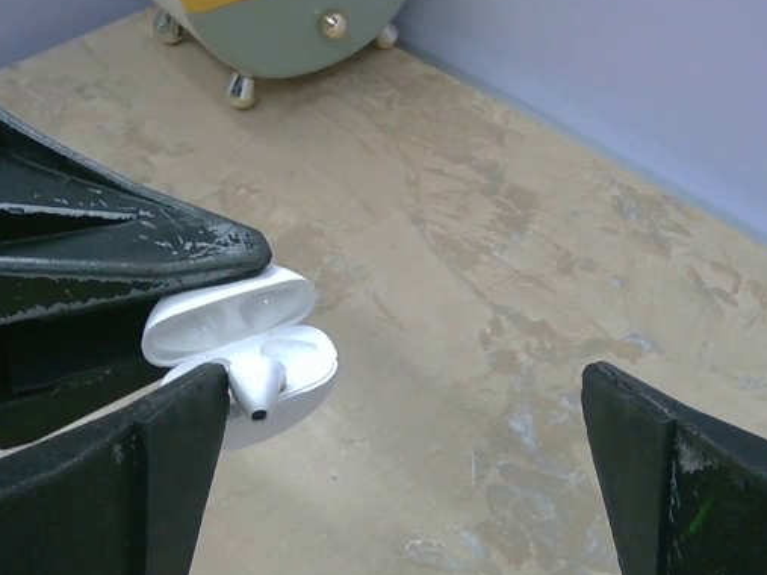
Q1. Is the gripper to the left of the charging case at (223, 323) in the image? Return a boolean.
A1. false

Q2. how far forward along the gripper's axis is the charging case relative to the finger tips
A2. roughly 1.4 centimetres

